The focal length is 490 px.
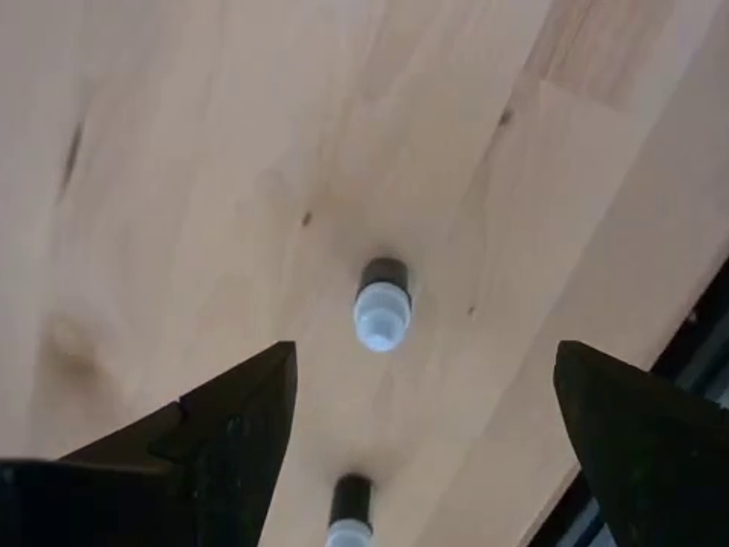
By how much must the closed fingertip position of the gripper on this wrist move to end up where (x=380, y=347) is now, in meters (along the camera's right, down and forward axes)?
(-0.005, 0.003, 0.045)

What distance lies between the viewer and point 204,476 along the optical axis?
0.075 m

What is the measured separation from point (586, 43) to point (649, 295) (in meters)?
0.092

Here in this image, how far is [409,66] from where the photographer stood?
160 mm

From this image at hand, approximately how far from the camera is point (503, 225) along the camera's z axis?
176 millimetres

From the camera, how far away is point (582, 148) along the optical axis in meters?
0.165

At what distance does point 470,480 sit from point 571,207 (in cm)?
12.6

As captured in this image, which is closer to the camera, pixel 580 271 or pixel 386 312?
pixel 386 312

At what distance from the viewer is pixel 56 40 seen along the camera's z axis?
6.45 inches

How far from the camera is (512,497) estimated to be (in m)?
0.218

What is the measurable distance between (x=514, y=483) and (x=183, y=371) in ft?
0.499

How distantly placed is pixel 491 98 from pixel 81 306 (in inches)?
6.93

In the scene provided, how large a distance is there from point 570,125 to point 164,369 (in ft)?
0.599

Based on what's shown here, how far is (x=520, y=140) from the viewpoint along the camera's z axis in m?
0.165

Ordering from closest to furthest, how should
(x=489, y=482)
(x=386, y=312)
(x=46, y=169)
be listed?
(x=386, y=312)
(x=46, y=169)
(x=489, y=482)

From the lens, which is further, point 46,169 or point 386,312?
point 46,169

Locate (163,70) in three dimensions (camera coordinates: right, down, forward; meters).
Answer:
(-0.068, -0.068, 0.165)

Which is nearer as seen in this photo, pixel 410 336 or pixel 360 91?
pixel 360 91

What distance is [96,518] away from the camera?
1.98 inches

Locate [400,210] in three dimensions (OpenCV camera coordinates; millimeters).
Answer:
(13, -23, 176)

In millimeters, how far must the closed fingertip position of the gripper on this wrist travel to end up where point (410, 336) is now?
84

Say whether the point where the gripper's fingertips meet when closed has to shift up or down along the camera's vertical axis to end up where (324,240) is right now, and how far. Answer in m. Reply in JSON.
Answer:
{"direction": "up", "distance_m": 0.032}

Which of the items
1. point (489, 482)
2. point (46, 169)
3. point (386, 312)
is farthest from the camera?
point (489, 482)

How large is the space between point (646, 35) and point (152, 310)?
0.200 metres

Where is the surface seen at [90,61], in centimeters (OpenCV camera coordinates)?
(-9.3, -7.2, 16.5)

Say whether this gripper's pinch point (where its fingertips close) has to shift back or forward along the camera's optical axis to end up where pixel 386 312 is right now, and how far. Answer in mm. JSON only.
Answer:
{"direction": "forward", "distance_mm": 46}

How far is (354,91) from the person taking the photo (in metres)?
0.163
